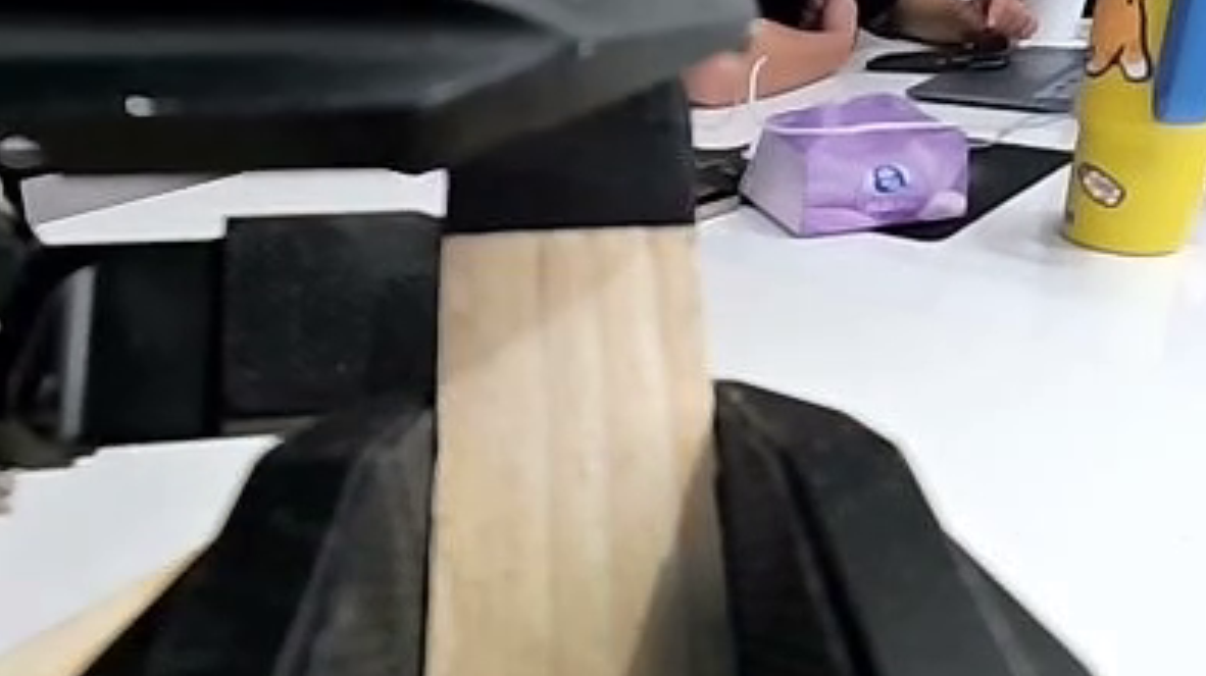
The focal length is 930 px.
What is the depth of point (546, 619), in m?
0.09
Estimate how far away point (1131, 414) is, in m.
0.39
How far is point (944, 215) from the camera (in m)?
0.62
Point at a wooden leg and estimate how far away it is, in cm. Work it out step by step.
Position in the image: (580, 643)
Endpoints: (433, 582), (723, 582)
Size in the image = 723 - 433 = 290 px
True size ≈ 2.7 cm
Depth = focal length * true size / size in the image = 930 * 2.7 / 290 = 8.7 cm
